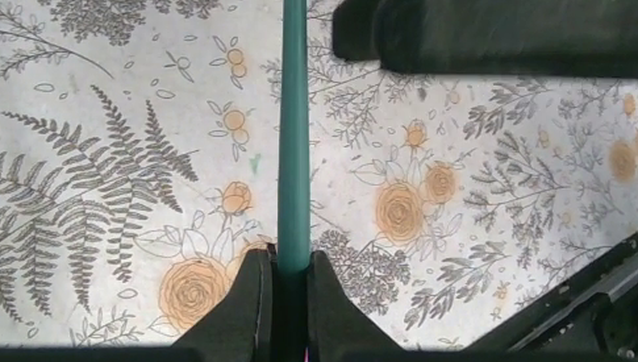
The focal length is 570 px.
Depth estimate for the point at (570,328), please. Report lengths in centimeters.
approx. 45.4 centimeters

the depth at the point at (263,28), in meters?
approx. 0.335 meters

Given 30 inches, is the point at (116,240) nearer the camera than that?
yes

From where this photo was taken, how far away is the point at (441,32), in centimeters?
approx. 9.8 centimeters

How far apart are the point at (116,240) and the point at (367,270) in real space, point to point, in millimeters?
approx. 156 millimeters

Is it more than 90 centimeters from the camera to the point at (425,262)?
no

